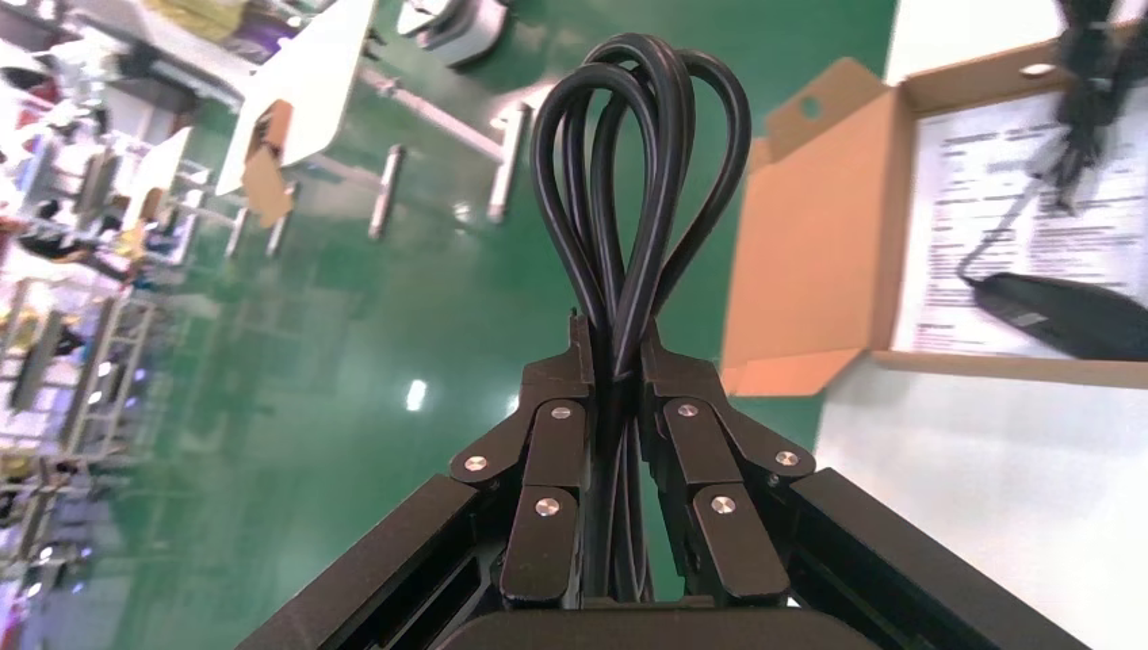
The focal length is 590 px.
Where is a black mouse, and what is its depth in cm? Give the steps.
Pixel: (1070, 314)
Edges: (1052, 346), (1063, 281)
Apparent size = sqrt((1063 - 1052)^2 + (346 - 281)^2) = 66 px
Real size ≈ 4.7 cm
Depth = focal length * real size / apparent size = 590 * 4.7 / 66 = 42.0 cm
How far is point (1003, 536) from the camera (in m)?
0.409
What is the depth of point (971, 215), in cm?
47.6
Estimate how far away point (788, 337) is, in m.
0.567
